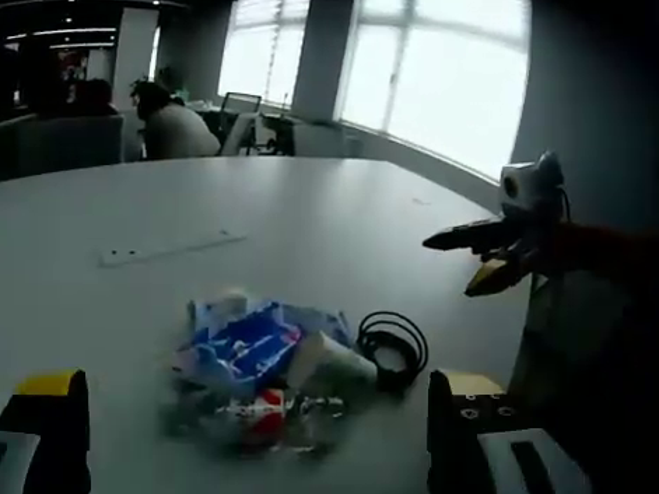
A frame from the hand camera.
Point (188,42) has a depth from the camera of 4.089 m.
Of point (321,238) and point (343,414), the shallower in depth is point (343,414).
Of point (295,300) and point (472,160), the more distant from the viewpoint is point (472,160).
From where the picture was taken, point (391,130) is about 2.588 m away.
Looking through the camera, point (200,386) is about 0.235 m away.
